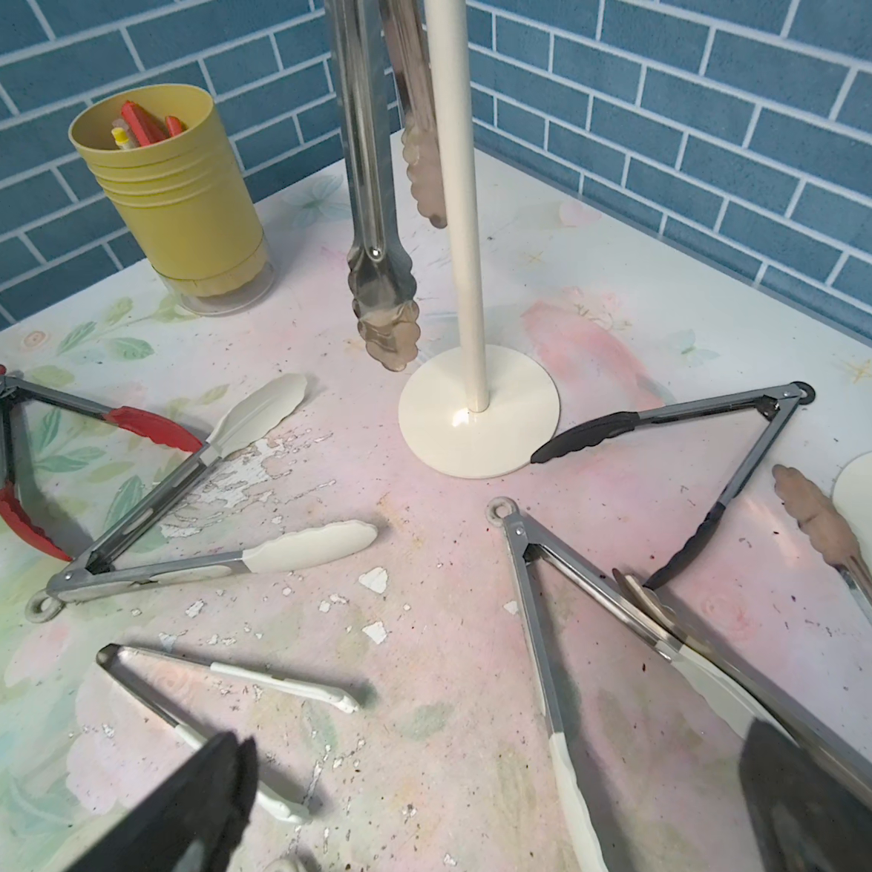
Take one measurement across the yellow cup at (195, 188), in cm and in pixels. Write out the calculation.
True span ~ 11.0 cm
Endpoints: (130, 231), (237, 162)
Apparent span = sqrt((237 - 130)**2 + (231 - 162)**2) = 127 px
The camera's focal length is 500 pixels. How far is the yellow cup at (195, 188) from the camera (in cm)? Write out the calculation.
Distance = focal length * true span / apparent span = 500 * 11.0 / 127 = 43.3 cm
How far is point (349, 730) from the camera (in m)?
0.312
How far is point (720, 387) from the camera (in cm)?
45.4
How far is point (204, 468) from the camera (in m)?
0.411
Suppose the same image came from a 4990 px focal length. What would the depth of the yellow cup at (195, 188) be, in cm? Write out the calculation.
Distance = focal length * true span / apparent span = 4990 * 11.0 / 127 = 432.2 cm
